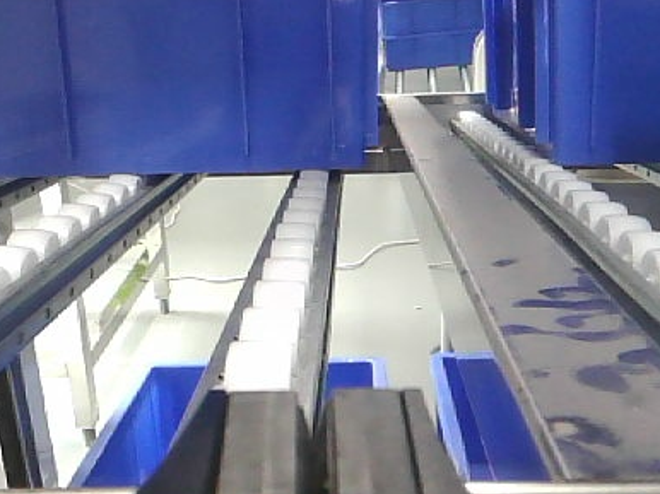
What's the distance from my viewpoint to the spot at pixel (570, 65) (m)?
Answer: 0.607 meters.
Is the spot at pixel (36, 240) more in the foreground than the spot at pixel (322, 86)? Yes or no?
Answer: Yes.
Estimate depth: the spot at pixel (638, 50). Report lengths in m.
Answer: 0.595 meters.
